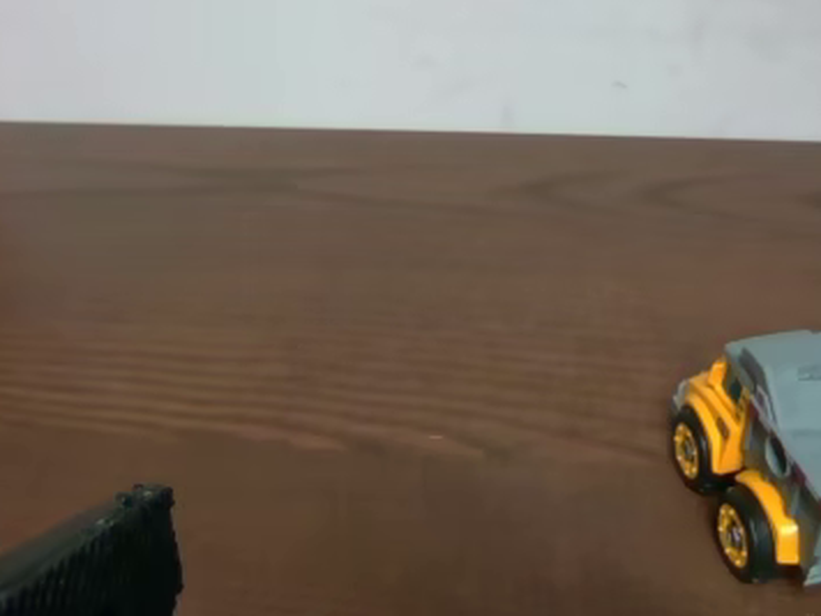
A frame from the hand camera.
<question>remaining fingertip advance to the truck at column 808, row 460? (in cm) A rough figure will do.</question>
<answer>12 cm more.</answer>
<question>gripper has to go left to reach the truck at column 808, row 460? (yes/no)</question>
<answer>No.</answer>
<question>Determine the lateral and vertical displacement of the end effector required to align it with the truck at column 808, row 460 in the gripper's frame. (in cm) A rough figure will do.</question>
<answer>It's 9 cm right and 9 cm down in the gripper's frame.</answer>
